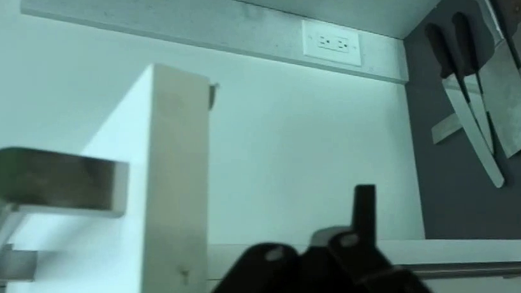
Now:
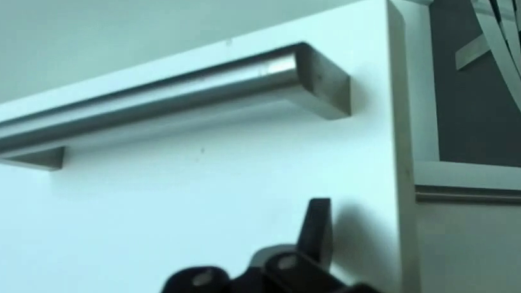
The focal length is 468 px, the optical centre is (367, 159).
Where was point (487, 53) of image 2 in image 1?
[460, 130]
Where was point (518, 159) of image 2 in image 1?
[495, 226]
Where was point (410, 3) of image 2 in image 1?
[388, 83]
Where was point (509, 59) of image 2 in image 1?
[479, 136]
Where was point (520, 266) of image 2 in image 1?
out of view
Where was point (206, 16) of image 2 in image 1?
hidden
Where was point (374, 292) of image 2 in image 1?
on the gripper
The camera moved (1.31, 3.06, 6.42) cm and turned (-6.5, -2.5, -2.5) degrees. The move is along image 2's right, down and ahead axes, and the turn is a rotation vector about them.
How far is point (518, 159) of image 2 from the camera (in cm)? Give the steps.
In image 1: (495, 226)
Lens distortion: small
Corrected for the turn = (495, 226) rotated by (6.5, 2.5, 2.5) degrees = (514, 179)
Parallax in y = 179 − 159 = 20 px
Pixels from centre = 179 − 159 = 20 px
Depth = (focal length × move down − pixels from centre × move ahead) / parallax = (468 × 3.06 − 20 × 6.42) / 20 = (1432.08 − 128.4) / 20 = 1303.68 / 20 = 65.2 cm
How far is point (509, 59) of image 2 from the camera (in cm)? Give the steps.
In image 1: (479, 136)
Lens distortion: small
Corrected for the turn = (479, 136) rotated by (6.5, 2.5, 2.5) degrees = (504, 87)
Parallax in y = 87 − 59 = 28 px
Pixels from centre = 87 − 159 = -72 px
Depth = (focal length × move down − pixels from centre × move ahead) / parallax = (468 × 3.06 − (-72) × 6.42) / 28 = (1432.08 − (-462.24)) / 28 = 1894.32 / 28 = 67.7 cm
